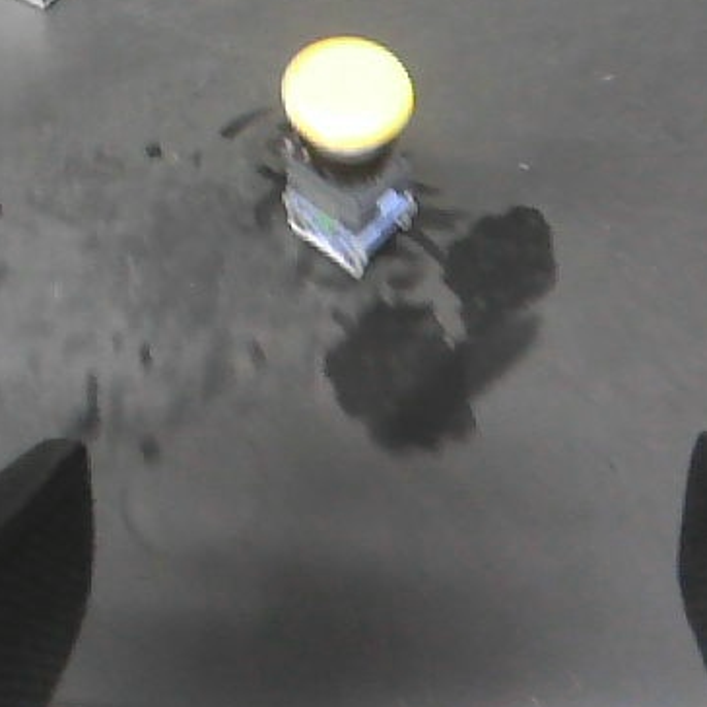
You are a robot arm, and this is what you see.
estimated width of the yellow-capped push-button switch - 0.040 m
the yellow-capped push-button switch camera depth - 0.287 m
